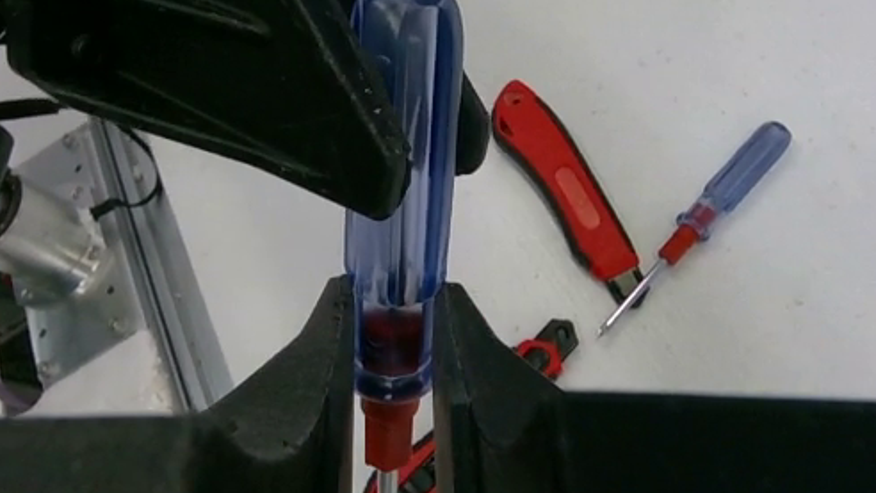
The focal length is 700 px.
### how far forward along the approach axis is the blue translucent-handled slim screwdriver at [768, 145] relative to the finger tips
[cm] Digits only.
19.3

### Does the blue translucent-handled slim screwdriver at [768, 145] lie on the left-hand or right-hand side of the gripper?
right

